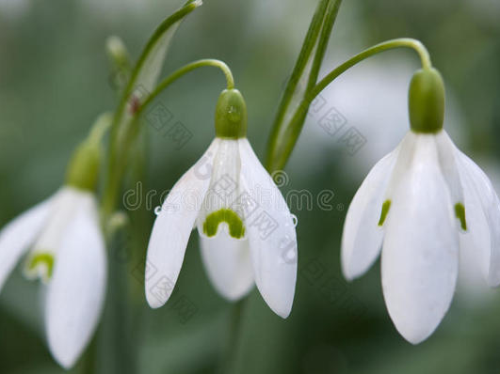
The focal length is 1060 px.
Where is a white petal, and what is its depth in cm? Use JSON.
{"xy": [419, 246], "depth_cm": 11.6}
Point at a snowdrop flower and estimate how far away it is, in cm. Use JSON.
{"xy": [425, 218], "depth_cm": 11.7}
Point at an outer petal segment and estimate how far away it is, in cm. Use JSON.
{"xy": [269, 233], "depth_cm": 12.0}
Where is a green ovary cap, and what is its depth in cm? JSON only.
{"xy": [427, 101], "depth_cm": 12.4}
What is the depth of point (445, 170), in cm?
12.3
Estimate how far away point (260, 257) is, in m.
0.120
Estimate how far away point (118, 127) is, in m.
0.145
